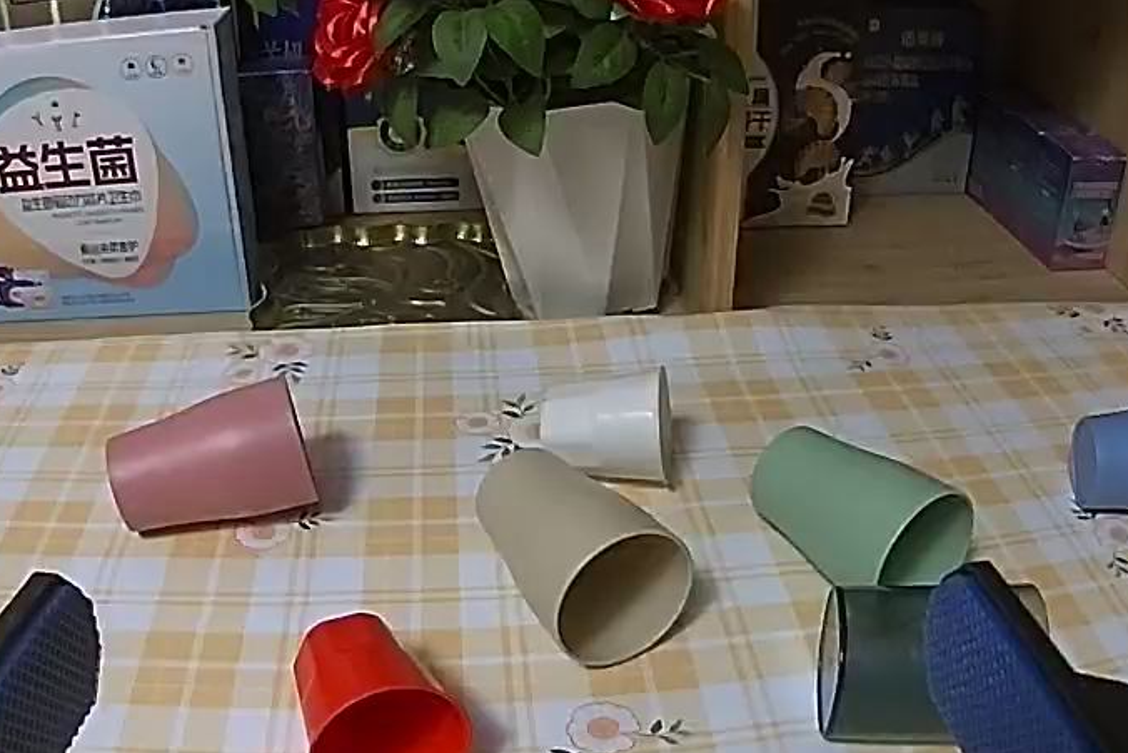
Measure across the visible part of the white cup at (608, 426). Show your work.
Real span ≈ 6.8 cm
Edge pixels: (541, 426), (668, 426)
Apparent span = 668 − 541 = 127 px
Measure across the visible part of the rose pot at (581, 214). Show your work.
Real span ≈ 13.5 cm
Edge pixels: (489, 219), (675, 201)
Apparent span = √((675 − 489)² + (219 − 201)²) = 187 px
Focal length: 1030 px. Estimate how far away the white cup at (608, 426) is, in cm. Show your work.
Distance from the camera = focal length × real span ÷ apparent span = 1030 × 6.8 ÷ 127 = 55.1 cm
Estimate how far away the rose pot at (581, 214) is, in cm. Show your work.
Distance from the camera = focal length × real span ÷ apparent span = 1030 × 13.5 ÷ 187 = 74.4 cm
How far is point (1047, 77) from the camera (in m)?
0.930
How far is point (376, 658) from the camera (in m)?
0.379
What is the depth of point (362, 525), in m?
0.539
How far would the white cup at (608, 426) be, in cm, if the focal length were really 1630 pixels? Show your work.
Distance from the camera = focal length × real span ÷ apparent span = 1630 × 6.8 ÷ 127 = 87.3 cm
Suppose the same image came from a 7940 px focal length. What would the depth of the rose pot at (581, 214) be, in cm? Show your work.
Distance from the camera = focal length × real span ÷ apparent span = 7940 × 13.5 ÷ 187 = 573.2 cm
